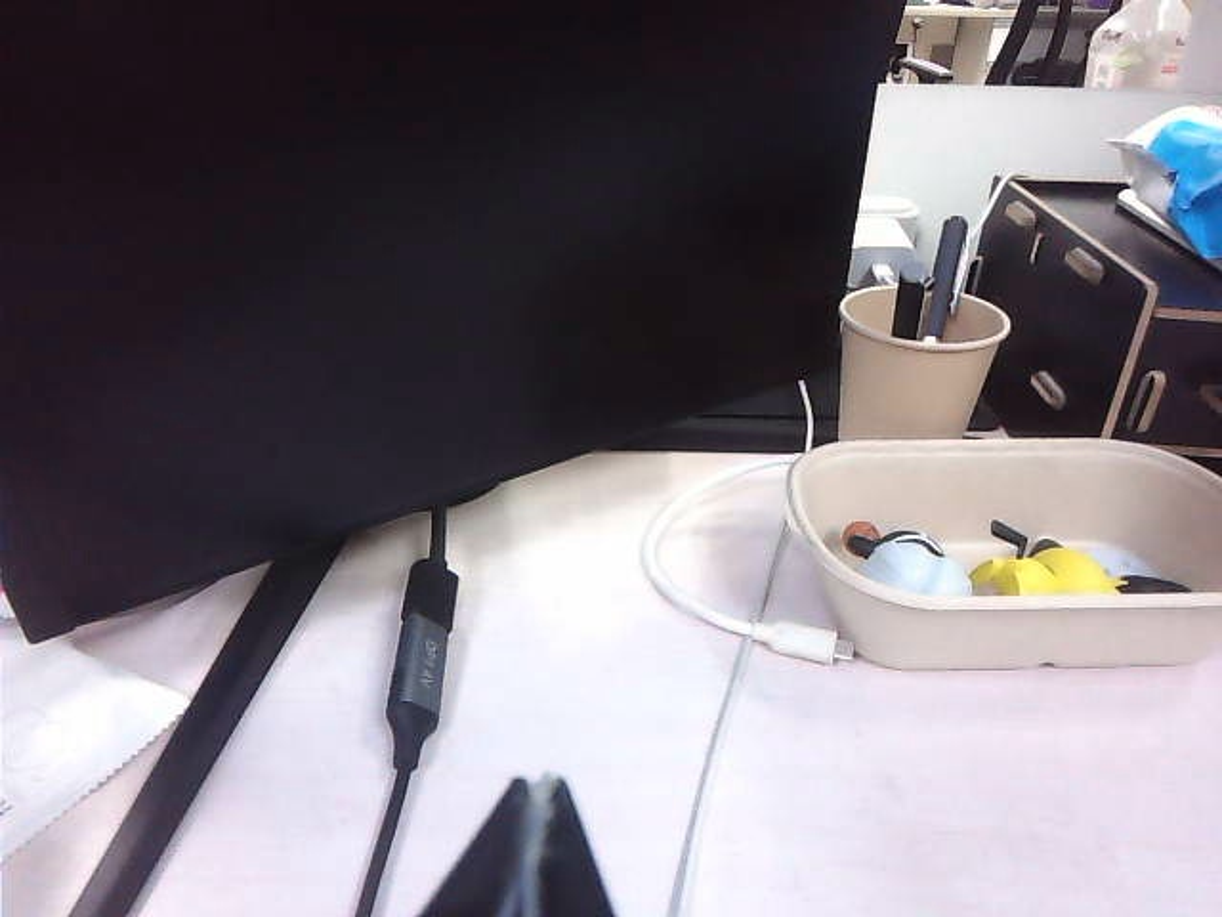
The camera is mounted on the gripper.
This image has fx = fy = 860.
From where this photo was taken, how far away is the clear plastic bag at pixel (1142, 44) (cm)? 79.3
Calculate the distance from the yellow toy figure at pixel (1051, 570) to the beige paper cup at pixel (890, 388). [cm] 10.5
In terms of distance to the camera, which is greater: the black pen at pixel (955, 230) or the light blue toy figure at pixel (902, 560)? black pen
